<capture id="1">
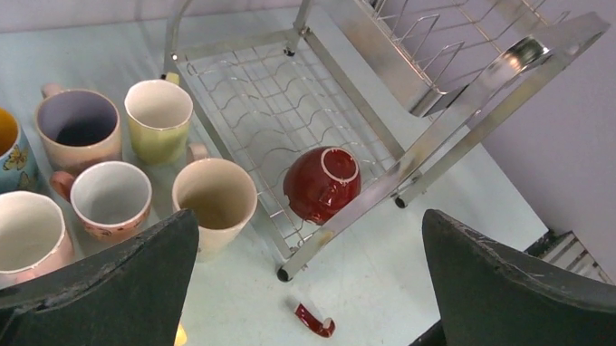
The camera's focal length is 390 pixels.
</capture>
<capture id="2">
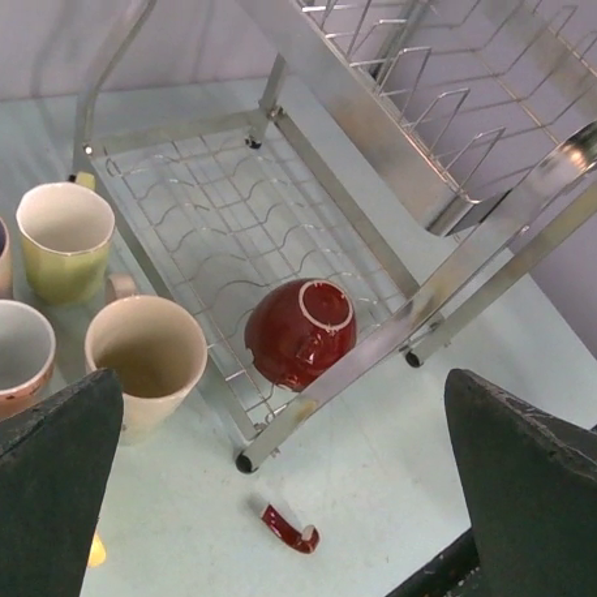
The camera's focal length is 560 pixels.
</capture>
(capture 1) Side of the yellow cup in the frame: left.
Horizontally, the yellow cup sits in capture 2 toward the left.
